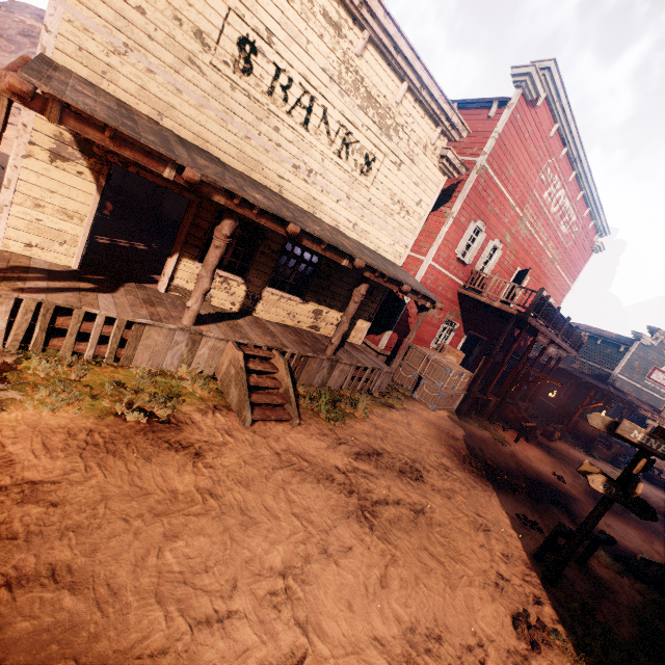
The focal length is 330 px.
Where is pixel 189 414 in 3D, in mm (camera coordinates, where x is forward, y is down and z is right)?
(5750, 1411, -2471)

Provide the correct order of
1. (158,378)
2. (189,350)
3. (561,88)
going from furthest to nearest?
(561,88)
(189,350)
(158,378)

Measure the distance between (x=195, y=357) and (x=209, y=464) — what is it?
8.86ft

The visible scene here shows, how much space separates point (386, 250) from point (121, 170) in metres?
11.9

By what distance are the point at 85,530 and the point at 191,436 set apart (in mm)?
1978

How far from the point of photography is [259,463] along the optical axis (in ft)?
17.7

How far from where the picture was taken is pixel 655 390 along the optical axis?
2419 cm

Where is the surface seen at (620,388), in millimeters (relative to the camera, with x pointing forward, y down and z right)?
(23672, 3958, 20528)

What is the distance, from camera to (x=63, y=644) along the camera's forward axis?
252 cm

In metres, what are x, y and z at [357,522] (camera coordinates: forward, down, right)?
(5.23, 2.98, 0.40)

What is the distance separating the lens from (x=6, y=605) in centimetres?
256

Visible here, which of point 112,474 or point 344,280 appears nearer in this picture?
point 112,474

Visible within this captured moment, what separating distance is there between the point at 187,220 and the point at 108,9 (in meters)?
3.41

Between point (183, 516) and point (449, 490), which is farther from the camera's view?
point (449, 490)

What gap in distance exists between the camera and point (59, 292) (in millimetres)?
5406

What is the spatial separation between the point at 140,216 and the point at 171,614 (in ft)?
46.8

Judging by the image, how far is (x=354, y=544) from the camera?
4.75 meters

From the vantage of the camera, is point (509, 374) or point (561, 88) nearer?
point (561, 88)

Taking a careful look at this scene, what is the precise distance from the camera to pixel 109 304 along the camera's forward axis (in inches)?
231

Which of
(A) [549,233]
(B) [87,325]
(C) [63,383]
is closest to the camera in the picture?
(C) [63,383]

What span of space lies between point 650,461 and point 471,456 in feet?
16.6

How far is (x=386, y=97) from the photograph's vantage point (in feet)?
28.9

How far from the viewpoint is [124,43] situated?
5656mm
